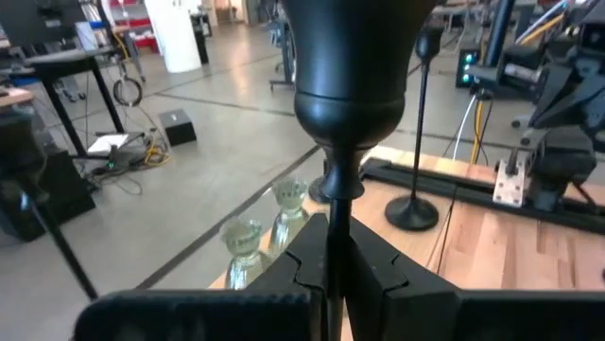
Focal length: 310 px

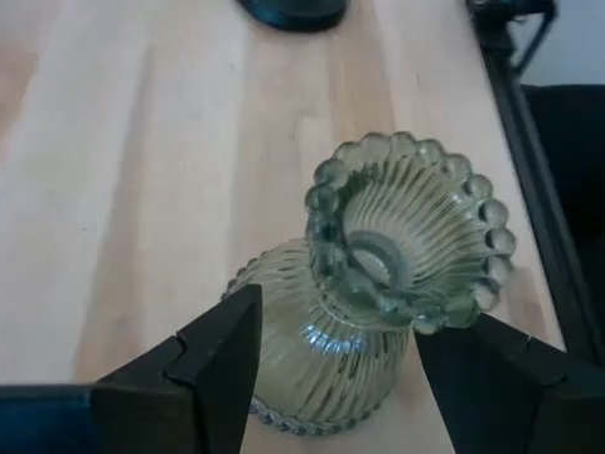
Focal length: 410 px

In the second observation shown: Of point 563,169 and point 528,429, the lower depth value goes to point 528,429.
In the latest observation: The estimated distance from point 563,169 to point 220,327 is 0.56 metres.
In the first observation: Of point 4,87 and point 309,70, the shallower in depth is point 309,70.
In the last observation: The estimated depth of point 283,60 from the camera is 0.22 metres.
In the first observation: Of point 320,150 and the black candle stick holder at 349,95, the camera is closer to the black candle stick holder at 349,95.
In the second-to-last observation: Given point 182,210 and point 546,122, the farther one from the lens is point 182,210.
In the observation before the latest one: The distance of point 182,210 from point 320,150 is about 1.25 metres.
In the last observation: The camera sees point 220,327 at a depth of 0.08 metres.
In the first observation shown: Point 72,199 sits 2.13 metres from the camera.
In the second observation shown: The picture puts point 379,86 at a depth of 0.23 metres.
